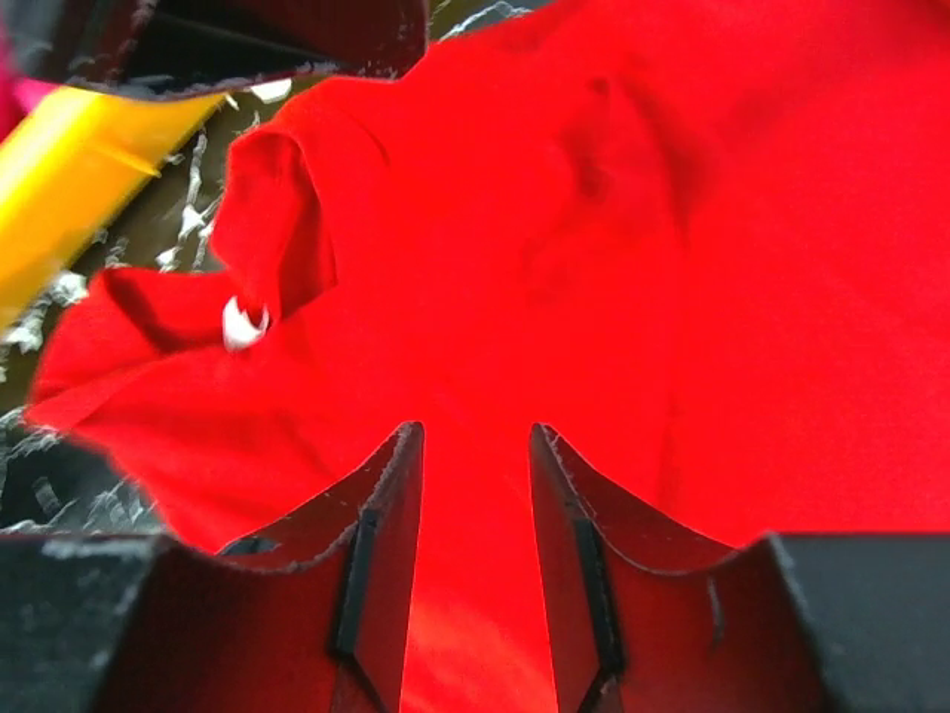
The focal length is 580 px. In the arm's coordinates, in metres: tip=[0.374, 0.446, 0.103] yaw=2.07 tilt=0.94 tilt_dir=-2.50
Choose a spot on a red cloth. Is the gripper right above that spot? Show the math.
Red cloth: at (647, 226)
Going straight down, the gripper lands at: (512, 423)
Gap right in the picture: about 0.051 m
Gap up in the picture: about 0.072 m
Picture right, in the arm's axes = (cos(yaw), sin(yaw)) = (cos(2.07), sin(2.07)) = (-0.479, 0.878)
Picture up, in the arm's axes = (-sin(yaw), cos(yaw)) = (-0.878, -0.479)
Move = gap right * picture right + gap up * picture up = 0.051 * (-0.479, 0.878) + 0.072 * (-0.878, -0.479) = (-0.088, 0.010) m
Goal = tip + move = (0.374, 0.446) + (-0.088, 0.010) = (0.286, 0.456) m
Length of the move = sqrt((-0.088)^2 + 0.010^2) = 0.089 m
Lined up (within 0.02 m)? 0.089 >= 0.02, so no
